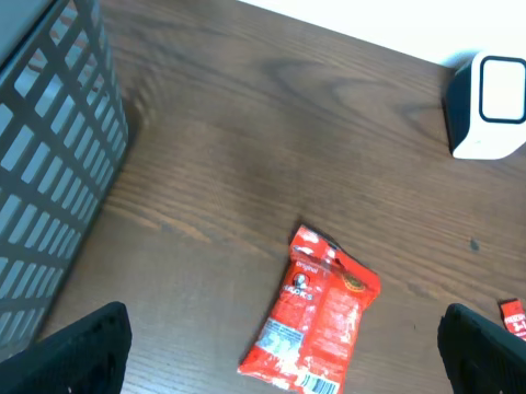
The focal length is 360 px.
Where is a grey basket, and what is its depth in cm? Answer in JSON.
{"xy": [30, 129], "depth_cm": 20.1}
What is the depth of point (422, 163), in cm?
48.9
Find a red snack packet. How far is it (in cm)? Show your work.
Position in the image: (299, 355)
Opposite edges: (276, 301), (357, 335)
Size in the image = √((357 - 276)² + (335 - 301)²) = 88 px
Physical size ≈ 9.3 cm
Depth = focal length · physical size / size in the image = 360 · 9.3 / 88 = 38.0 cm
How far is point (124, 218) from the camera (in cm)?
40.5
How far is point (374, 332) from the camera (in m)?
0.41
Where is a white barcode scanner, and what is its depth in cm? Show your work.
Position in the image: (488, 100)
Opposite edges: (487, 53), (487, 159)
Size in the image = 159 - 53 = 106 px
Physical size ≈ 14.0 cm
Depth = focal length · physical size / size in the image = 360 · 14.0 / 106 = 47.5 cm
